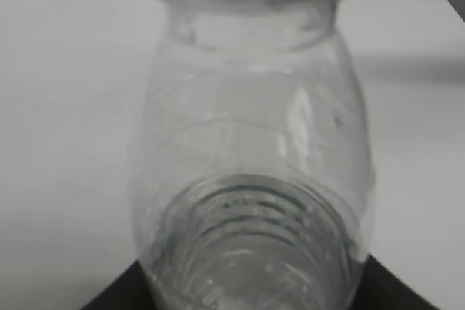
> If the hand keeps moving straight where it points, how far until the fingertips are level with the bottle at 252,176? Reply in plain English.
The approach depth from the fingertips to the bottle at 252,176 is about 11.9 centimetres.
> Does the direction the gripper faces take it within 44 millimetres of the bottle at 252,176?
yes
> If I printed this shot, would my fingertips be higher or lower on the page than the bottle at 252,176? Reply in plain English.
In the shot, the fingertips appear lower than the bottle at 252,176.
